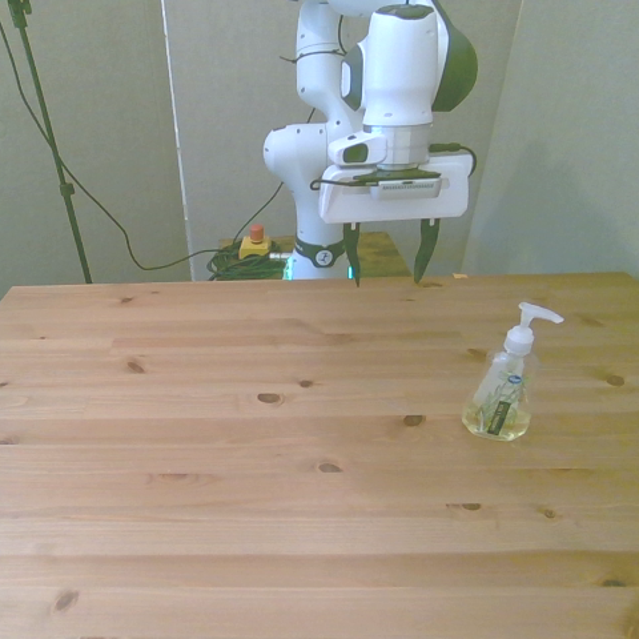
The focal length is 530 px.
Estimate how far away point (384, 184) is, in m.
0.693
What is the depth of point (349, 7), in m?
0.816
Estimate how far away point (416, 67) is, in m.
0.606
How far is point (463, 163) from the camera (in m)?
0.678
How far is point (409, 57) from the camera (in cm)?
60.3
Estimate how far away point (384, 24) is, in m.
0.606
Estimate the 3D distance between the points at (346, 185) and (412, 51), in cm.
17.0
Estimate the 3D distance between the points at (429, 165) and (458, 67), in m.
0.136
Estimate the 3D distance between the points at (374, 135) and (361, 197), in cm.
8.1
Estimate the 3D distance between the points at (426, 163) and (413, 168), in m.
0.021
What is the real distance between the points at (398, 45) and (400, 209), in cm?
19.8
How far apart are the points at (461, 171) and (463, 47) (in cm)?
16.3
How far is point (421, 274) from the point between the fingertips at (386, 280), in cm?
4.8
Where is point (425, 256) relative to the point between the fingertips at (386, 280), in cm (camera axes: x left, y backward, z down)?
-4.6, 2.9, -3.2
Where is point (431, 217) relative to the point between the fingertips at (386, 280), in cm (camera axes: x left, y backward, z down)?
-4.7, 5.3, -8.1
